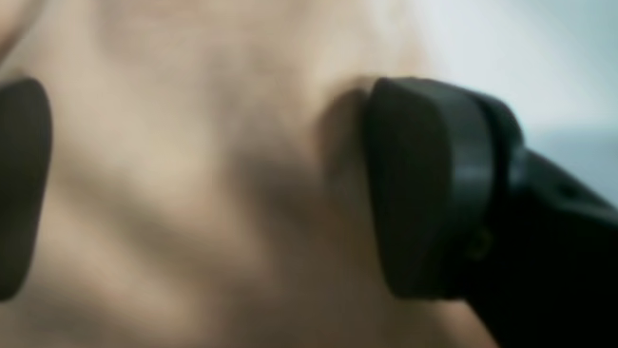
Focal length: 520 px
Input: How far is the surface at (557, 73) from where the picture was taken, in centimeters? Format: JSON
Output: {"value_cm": 15.6}
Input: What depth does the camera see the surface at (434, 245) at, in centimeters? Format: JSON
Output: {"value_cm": 7.9}
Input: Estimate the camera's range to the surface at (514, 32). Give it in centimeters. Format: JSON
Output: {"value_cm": 15.8}
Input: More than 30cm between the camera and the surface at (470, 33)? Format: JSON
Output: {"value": false}
